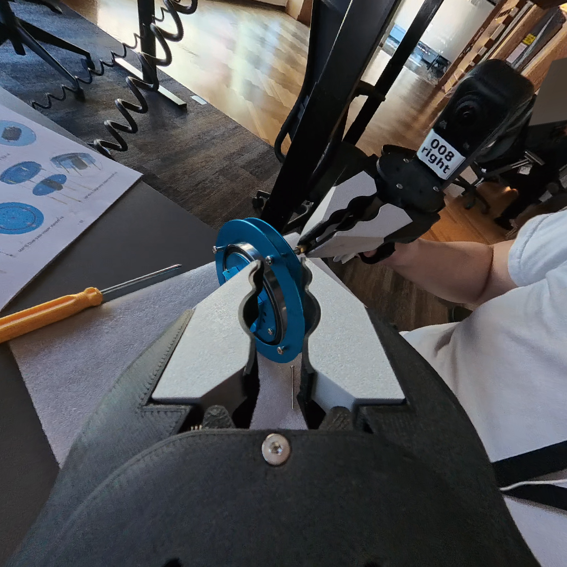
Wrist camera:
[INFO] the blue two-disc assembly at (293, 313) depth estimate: 16.1 cm
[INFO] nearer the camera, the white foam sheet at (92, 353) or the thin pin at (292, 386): The white foam sheet
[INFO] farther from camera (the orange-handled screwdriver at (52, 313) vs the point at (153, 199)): The point at (153, 199)
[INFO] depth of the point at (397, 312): 141.5 cm
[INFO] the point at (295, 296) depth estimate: 15.5 cm
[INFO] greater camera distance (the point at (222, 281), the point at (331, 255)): The point at (222, 281)
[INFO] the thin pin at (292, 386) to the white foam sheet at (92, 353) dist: 17.0 cm
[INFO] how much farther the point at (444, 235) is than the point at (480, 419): 202.2 cm
